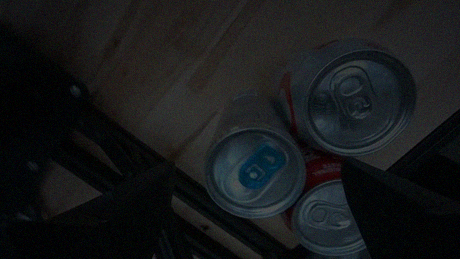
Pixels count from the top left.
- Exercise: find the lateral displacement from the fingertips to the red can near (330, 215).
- right 0.049 m
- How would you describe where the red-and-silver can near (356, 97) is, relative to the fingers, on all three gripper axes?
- right 0.053 m, up 0.031 m and forward 0.020 m
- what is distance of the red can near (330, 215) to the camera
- approximately 0.137 m
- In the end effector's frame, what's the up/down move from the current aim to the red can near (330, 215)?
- down 0.038 m
